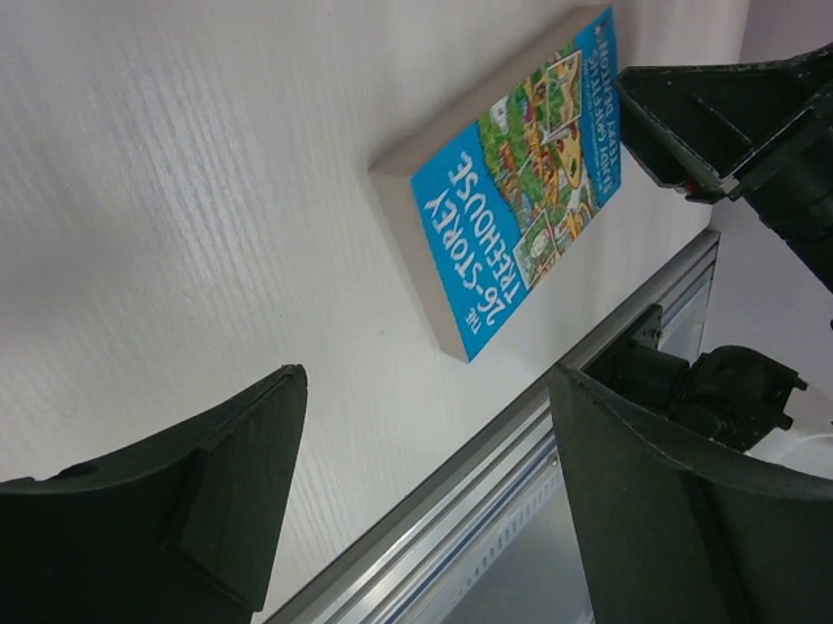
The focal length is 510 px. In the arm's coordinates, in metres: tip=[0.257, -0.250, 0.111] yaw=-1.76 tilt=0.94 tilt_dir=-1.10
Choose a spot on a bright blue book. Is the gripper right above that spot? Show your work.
Bright blue book: at (501, 181)
Where the gripper would land: (256, 304)
Offset right in the picture ~ 0.134 m
Offset up in the picture ~ 0.041 m
Picture right, in the arm's axes = (cos(yaw), sin(yaw)) = (cos(-1.76), sin(-1.76)) = (-0.188, -0.982)
Picture up, in the arm's axes = (-sin(yaw), cos(yaw)) = (0.982, -0.188)
Move = offset right * picture right + offset up * picture up = 0.134 * (-0.188, -0.982) + 0.041 * (0.982, -0.188) = (0.015, -0.139) m
Target = tip + move = (0.257, -0.250) + (0.015, -0.139) = (0.272, -0.389) m
Length of the move = sqrt(0.015**2 + (-0.139)**2) = 0.140 m
Lined up (within 0.02 m)? 0.140 >= 0.02, so no
